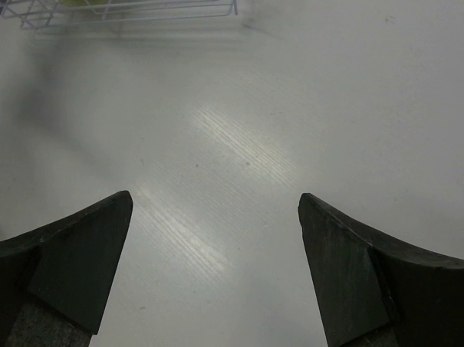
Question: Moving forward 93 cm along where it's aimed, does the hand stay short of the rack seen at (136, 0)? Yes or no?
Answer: no

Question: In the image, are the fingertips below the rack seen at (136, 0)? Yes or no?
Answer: yes

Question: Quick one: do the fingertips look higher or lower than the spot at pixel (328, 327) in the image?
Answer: higher

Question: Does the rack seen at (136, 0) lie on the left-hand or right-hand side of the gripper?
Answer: left

